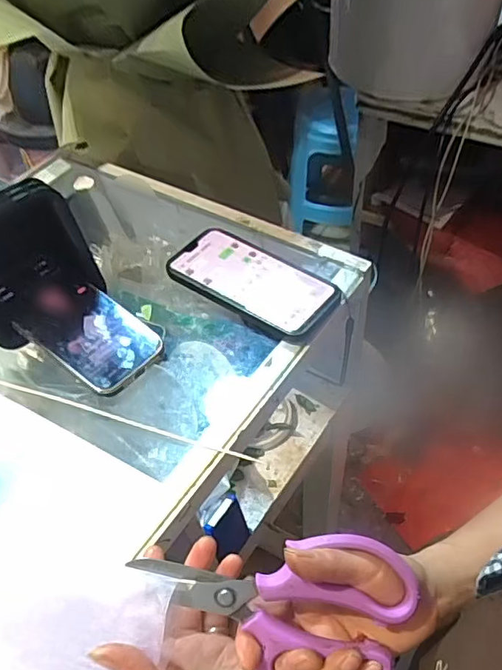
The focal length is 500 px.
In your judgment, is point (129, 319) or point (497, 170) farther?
point (497, 170)

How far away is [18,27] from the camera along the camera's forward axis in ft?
2.039

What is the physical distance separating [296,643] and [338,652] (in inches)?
0.99

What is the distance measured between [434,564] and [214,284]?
0.324m

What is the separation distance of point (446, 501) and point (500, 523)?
2.809ft

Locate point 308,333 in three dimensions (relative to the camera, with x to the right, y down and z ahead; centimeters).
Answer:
(5.4, 0.9, 46.2)

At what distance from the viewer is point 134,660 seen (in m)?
0.208

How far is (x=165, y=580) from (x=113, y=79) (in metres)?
0.656

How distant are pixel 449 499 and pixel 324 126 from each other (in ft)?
3.731

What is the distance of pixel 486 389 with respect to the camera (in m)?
0.990

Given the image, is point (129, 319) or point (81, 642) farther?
point (129, 319)

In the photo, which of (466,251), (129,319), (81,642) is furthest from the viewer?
(466,251)

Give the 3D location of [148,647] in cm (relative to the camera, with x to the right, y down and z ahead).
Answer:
(-5.3, 15.8, 22.5)

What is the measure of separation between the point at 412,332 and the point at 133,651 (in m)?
0.865

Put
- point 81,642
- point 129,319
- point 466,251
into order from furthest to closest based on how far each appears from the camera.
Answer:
1. point 466,251
2. point 129,319
3. point 81,642

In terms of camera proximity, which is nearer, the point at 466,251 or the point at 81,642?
the point at 81,642

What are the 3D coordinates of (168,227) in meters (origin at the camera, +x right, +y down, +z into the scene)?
(-0.087, -0.099, 0.666)

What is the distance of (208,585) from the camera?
0.247 metres

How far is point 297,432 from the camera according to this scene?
0.587 metres

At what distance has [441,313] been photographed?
0.935 meters

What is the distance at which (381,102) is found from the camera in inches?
32.72

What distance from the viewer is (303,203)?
5.887 ft

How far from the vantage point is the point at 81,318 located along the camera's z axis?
477 mm
